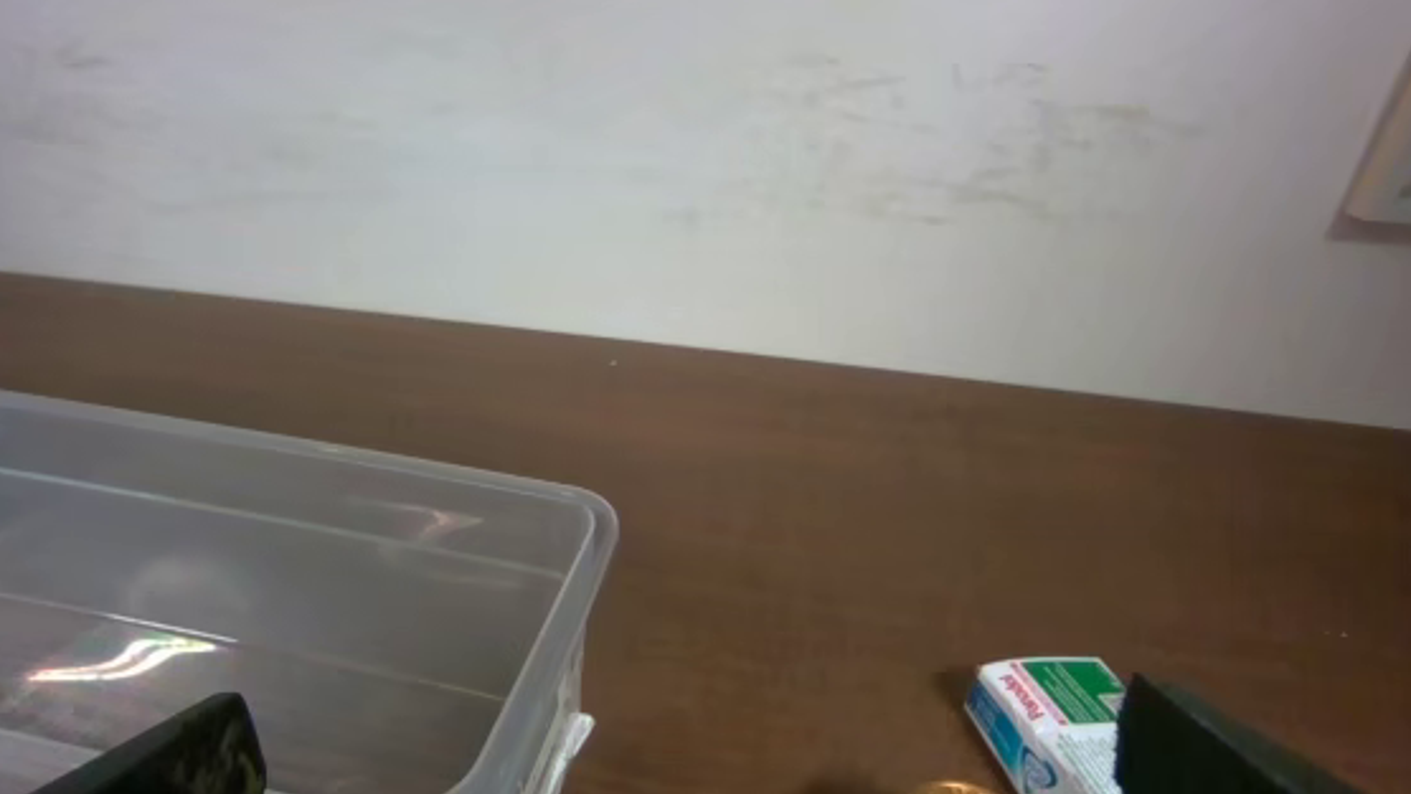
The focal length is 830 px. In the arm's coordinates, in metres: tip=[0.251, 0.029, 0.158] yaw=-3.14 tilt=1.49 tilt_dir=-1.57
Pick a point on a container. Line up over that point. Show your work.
Container: pixel (118, 564)
Spot straight below the gripper: below the image
Gap right in the image ≈ -0.213 m
Gap up in the image ≈ 0.196 m
Image right, in the arm's axes = (cos(yaw), sin(yaw)) = (cos(-3.14), sin(-3.14)) = (-1.000, -0.002)
Image up, in the arm's axes = (-sin(yaw), cos(yaw)) = (0.002, -1.000)
Move = gap right * image right + gap up * image up = -0.213 * (-1.000, -0.002) + 0.196 * (0.002, -1.000) = (0.213, -0.196) m
Target = tip + move = (0.251, 0.029) + (0.213, -0.196) = (0.464, -0.167) m
Distance to move = sqrt(0.213^2 + (-0.196)^2) = 0.289 m
Lined up already (within 0.02 m)? 0.289 >= 0.02, so no
